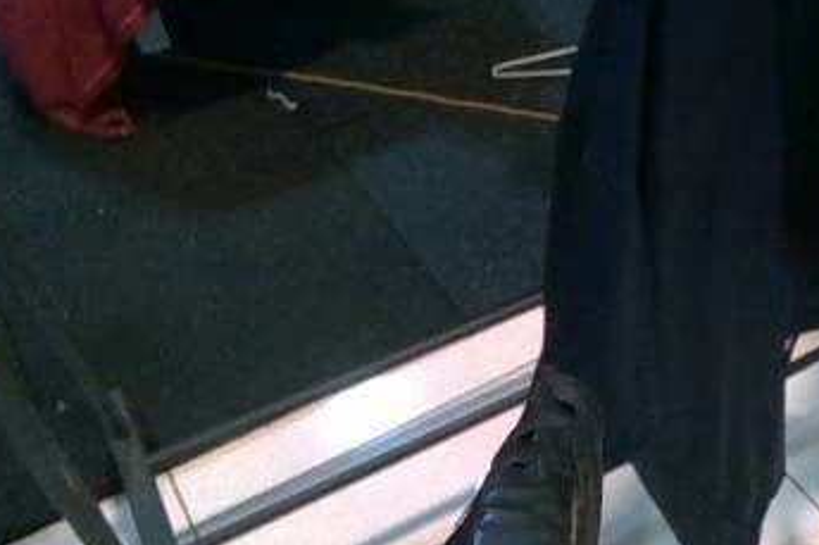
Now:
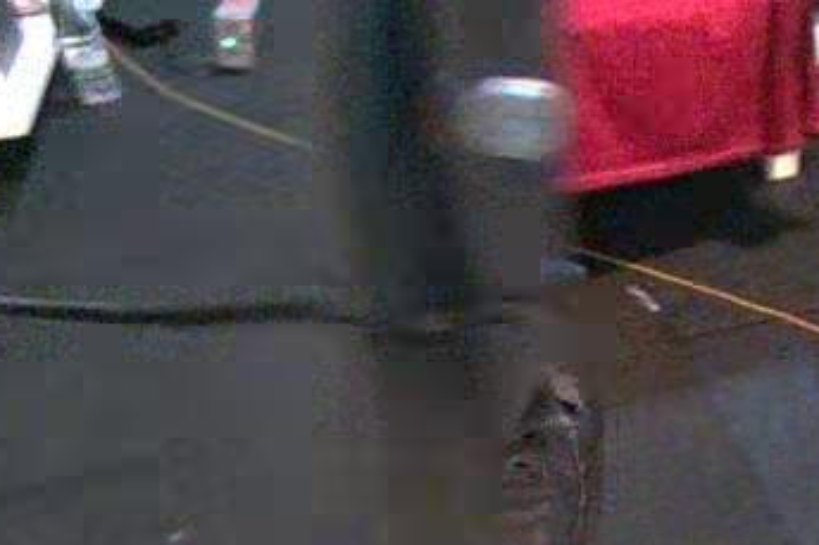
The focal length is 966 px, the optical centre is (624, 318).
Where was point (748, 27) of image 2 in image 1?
out of view
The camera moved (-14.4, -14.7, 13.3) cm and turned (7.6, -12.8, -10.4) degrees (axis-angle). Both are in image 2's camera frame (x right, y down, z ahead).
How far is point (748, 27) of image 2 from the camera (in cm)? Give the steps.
Same point in image 1: out of view, so can't triangulate
Depth by eye: about 114.0 cm
